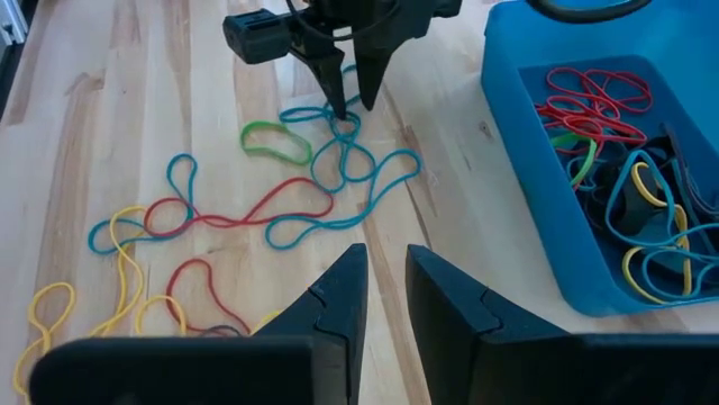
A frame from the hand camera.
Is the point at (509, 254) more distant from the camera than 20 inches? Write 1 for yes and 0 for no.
0
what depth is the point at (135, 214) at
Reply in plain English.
Approximately 11.7 inches.
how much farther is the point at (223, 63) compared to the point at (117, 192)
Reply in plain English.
Around 2.8 inches, I think.
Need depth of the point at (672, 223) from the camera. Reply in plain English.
That's 10.4 inches.
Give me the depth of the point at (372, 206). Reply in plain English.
11.5 inches from the camera.
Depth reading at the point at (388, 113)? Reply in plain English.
Roughly 13.3 inches.
